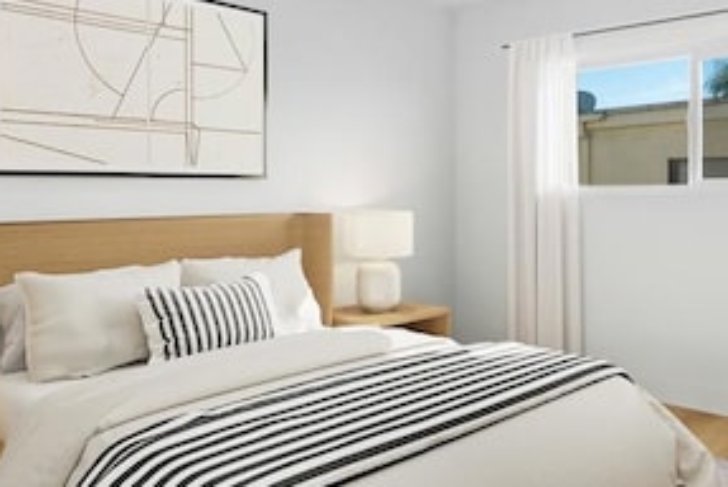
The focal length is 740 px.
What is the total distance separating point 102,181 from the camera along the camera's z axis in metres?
3.32

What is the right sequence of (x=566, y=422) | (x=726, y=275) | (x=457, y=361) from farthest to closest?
(x=726, y=275)
(x=457, y=361)
(x=566, y=422)

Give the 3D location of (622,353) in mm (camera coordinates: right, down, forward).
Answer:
(1511, 635, 4416)

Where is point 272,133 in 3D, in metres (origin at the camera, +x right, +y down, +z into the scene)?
(-0.50, -0.61, 3.99)

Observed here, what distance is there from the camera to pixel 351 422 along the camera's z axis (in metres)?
2.06

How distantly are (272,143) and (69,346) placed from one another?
1687 mm

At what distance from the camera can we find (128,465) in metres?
1.85

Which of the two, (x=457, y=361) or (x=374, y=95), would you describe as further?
(x=374, y=95)

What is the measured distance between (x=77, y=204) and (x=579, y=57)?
3.01 metres

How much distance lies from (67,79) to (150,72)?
41 cm

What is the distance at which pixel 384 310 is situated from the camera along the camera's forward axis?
425cm

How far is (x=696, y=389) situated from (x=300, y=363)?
2.62 m

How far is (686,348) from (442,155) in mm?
1941

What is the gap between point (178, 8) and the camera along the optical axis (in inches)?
137

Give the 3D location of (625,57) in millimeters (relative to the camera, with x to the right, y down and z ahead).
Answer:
(1528, -1103, 4301)

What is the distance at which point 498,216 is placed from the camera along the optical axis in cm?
493

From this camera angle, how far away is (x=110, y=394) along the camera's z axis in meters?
2.12

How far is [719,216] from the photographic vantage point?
402cm

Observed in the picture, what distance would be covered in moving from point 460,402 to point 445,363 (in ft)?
1.44

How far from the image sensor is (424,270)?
5.00 metres

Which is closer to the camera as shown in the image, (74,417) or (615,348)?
(74,417)

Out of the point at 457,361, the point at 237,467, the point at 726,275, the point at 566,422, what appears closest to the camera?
the point at 237,467
